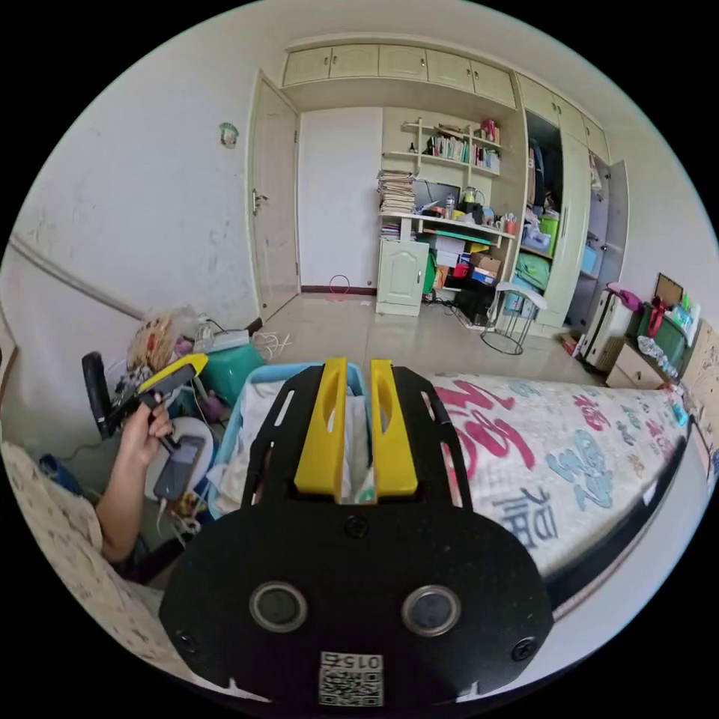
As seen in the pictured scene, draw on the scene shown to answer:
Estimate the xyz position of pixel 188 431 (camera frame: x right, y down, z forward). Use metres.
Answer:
(-0.569, 0.217, 0.548)

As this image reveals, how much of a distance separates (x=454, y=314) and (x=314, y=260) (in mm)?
2173

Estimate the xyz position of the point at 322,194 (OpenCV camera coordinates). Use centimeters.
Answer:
(-52.5, -236.2, 236.7)

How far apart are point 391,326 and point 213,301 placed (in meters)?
1.75

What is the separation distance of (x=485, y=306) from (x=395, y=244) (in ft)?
4.10

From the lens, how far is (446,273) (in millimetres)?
2477

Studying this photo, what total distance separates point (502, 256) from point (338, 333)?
84.61 inches

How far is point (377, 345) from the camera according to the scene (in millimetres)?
1970

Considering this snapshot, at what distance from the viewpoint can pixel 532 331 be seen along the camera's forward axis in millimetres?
2292

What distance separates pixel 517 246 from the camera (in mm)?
1798

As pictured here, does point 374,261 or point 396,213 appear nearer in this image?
point 396,213

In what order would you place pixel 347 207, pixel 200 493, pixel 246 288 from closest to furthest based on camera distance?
pixel 200 493 < pixel 246 288 < pixel 347 207

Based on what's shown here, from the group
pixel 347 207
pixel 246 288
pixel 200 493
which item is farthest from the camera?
pixel 347 207

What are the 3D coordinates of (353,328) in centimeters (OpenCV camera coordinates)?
(-7.6, -38.7, 222.0)

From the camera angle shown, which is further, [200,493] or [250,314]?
[250,314]

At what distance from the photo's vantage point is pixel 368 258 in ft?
9.37

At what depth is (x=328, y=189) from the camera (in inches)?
91.72

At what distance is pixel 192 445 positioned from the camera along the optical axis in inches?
20.10

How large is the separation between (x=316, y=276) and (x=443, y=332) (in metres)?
2.05

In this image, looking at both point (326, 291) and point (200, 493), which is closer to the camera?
point (200, 493)

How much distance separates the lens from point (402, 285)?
7.746 feet

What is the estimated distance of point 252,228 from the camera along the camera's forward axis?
162.1 cm

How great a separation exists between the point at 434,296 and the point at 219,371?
2.87 meters
